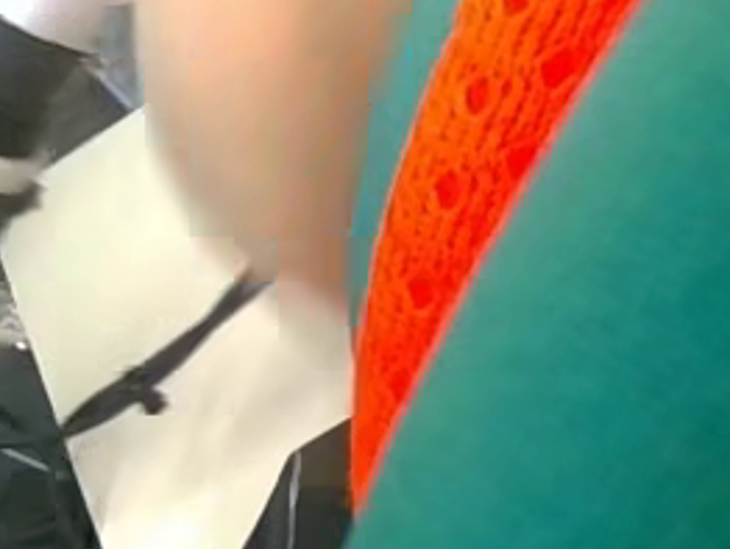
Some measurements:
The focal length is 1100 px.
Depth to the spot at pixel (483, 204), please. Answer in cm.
about 6.7 cm
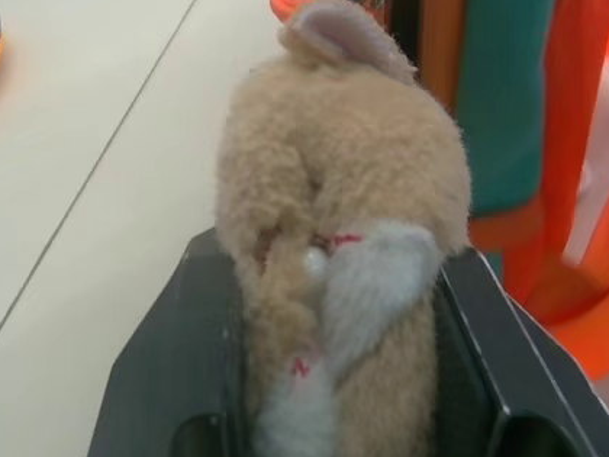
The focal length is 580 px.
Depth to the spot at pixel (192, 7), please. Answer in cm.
about 48.1 cm
